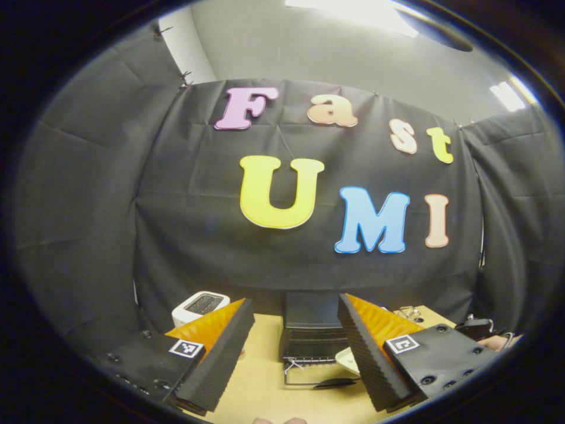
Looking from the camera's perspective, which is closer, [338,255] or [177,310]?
[177,310]

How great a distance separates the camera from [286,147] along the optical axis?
0.81m

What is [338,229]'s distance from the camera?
0.76 metres

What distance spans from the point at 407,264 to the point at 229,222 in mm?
855

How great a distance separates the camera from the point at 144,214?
0.70 m

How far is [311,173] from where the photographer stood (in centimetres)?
78.3

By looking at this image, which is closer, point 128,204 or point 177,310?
point 177,310

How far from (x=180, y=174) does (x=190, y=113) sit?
424mm

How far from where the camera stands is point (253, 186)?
772mm

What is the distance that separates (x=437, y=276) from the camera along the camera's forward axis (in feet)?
2.36

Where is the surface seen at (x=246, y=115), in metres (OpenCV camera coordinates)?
(-0.191, -0.564, 0.845)

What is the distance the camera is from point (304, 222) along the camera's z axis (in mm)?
758

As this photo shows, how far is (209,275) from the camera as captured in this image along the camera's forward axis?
0.73 metres

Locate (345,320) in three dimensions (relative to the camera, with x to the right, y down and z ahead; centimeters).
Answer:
(4.7, 9.4, 11.6)

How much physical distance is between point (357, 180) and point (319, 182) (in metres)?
0.18

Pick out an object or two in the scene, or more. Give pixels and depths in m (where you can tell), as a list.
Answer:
- black electric oven (312, 321): 0.418 m
- dish (349, 360)
- white toaster (200, 305): 0.491 m

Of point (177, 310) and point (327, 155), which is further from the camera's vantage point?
point (327, 155)

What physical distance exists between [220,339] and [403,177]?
1.00 meters
